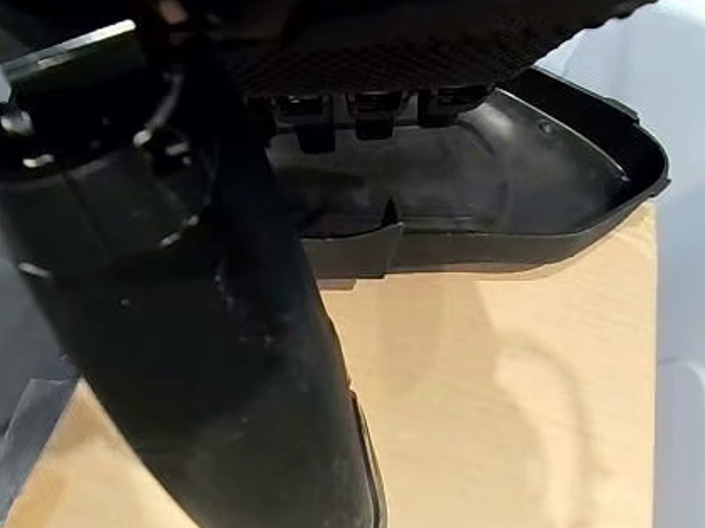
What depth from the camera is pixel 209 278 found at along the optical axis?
62mm

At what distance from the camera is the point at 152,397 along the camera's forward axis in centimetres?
6.8

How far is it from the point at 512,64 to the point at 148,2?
4.5cm

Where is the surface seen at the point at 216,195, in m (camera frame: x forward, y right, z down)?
(0.059, -0.016, -0.008)

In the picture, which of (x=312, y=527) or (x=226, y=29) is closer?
(x=226, y=29)

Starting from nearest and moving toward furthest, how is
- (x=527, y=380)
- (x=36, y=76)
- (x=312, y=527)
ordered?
(x=36, y=76) → (x=312, y=527) → (x=527, y=380)

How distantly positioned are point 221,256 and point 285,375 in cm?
2.1

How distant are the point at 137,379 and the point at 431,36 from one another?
0.186 feet

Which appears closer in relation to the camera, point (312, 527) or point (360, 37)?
point (360, 37)

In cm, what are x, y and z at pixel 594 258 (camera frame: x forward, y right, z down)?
(23.8, 11.0, -0.3)

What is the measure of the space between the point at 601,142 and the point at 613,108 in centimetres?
1.4

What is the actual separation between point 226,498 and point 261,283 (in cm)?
3.8

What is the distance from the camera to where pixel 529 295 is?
225 millimetres

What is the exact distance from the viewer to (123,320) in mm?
62

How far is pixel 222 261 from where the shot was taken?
6.2 cm

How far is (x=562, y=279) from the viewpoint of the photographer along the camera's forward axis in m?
0.231

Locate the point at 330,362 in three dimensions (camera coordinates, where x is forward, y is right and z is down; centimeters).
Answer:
(7.8, -0.3, 1.5)

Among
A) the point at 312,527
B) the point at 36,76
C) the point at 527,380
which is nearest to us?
the point at 36,76

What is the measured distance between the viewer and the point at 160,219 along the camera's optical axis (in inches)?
2.23

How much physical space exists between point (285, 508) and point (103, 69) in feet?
0.229

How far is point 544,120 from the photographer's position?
220mm

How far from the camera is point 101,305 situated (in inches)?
2.37

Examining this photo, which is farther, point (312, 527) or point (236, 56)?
point (312, 527)
